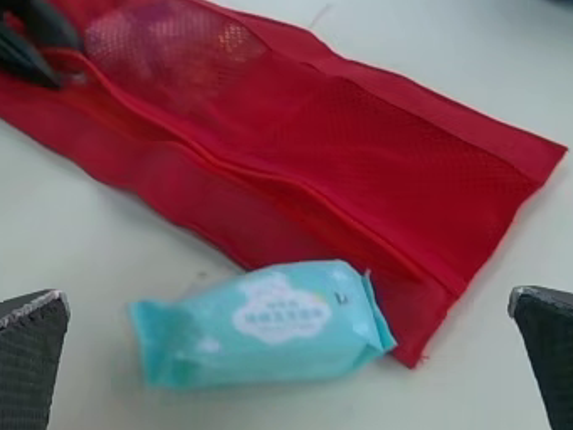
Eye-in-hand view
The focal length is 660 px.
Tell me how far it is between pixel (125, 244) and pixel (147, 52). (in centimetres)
Straight line: 15.7 centimetres.
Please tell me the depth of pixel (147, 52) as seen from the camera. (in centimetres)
I'd estimate 42.7 centimetres.
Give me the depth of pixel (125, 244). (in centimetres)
About 32.4 centimetres.
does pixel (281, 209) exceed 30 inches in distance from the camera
no
